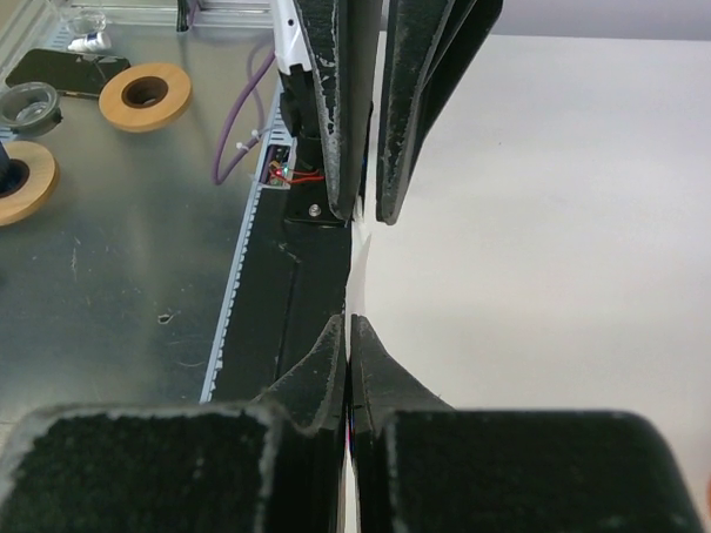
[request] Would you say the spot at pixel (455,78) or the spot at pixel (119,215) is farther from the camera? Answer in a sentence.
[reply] Of the spot at pixel (455,78) and the spot at pixel (119,215), the camera is farther from the spot at pixel (119,215).
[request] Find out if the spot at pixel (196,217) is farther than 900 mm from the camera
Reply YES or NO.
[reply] NO
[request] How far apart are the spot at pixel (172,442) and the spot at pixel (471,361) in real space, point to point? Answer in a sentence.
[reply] The actual distance between the spot at pixel (172,442) and the spot at pixel (471,361) is close to 447 mm.
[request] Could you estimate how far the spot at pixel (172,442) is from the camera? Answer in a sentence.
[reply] Relative to the camera, the spot at pixel (172,442) sits at a depth of 32 mm.
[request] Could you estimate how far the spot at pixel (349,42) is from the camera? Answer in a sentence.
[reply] The range from the camera to the spot at pixel (349,42) is 110 mm.
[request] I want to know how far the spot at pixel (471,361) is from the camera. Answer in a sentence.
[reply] Relative to the camera, the spot at pixel (471,361) sits at a depth of 453 mm.
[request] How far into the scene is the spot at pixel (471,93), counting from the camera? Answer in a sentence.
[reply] From the viewpoint of this photo, the spot at pixel (471,93) is 632 mm away.
